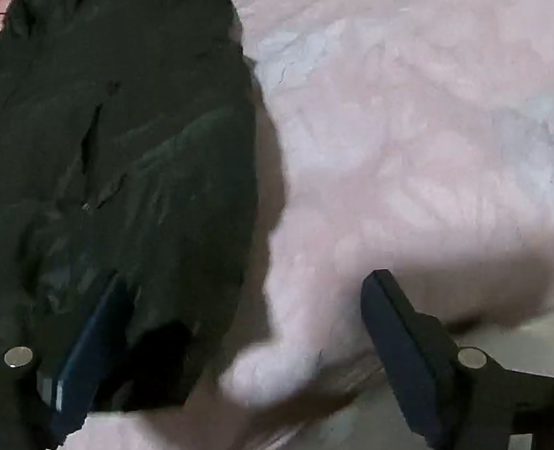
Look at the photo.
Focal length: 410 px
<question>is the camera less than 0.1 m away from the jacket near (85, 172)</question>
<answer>no</answer>
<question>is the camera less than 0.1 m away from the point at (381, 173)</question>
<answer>no</answer>
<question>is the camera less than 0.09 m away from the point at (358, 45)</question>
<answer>no</answer>
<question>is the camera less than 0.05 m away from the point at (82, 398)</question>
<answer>no</answer>
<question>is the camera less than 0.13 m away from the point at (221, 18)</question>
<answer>no</answer>
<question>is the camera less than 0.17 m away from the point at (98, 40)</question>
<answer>no</answer>
